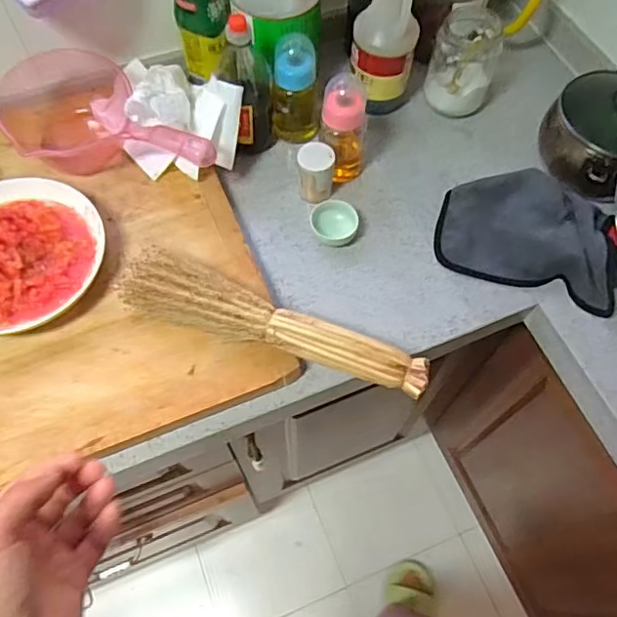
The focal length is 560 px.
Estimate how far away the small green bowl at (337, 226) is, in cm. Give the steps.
Opposite edges: (309, 223), (360, 223)
True size ≈ 6.6 cm
Apparent size = 360 - 309 = 51 px
Distance from the camera = focal length × true size / apparent size = 560 × 6.6 / 51 = 72.5 cm
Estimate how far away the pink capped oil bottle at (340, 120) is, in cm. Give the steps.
Opposite edges: (345, 71), (339, 184)
True size ≈ 14.9 cm
Apparent size = √((345 - 339)² + (184 - 71)²) = 113 px
Distance from the camera = focal length × true size / apparent size = 560 × 14.9 / 113 = 73.8 cm
